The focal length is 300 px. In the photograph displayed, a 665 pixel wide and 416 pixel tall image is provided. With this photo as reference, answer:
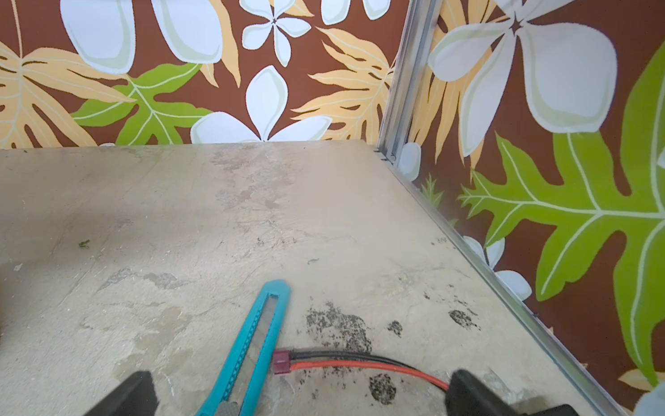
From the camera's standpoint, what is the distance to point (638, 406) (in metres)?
0.266

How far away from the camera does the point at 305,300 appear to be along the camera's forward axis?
0.250 metres

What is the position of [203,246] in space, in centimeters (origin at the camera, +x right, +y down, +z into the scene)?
(-12.6, 3.5, 27.9)

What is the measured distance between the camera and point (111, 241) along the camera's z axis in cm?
26.6

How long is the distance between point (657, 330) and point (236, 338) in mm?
313

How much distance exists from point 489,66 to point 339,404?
1.227ft

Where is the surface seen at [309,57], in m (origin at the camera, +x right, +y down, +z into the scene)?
(-0.038, -0.210, 0.457)

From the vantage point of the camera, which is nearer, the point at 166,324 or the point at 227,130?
the point at 166,324

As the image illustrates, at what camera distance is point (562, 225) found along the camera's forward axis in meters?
0.313

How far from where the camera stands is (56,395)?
164 mm

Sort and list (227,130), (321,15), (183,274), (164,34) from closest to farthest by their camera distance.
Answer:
1. (183,274)
2. (164,34)
3. (321,15)
4. (227,130)

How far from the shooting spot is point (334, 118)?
523mm

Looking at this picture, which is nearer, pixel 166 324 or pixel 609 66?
pixel 166 324

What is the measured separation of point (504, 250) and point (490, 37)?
9.04 inches

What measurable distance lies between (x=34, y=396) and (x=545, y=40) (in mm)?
486

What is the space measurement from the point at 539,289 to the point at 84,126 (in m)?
0.603

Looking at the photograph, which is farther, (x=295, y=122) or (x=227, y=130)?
(x=295, y=122)

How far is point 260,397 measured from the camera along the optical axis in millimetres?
184

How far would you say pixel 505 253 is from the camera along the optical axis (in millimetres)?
375

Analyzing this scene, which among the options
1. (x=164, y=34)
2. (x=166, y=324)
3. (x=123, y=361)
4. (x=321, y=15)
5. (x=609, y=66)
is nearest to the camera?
(x=123, y=361)

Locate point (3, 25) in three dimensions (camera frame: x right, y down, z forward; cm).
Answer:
(-38.8, -20.1, 31.8)

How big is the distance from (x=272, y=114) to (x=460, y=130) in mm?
276

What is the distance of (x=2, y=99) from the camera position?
1.148ft
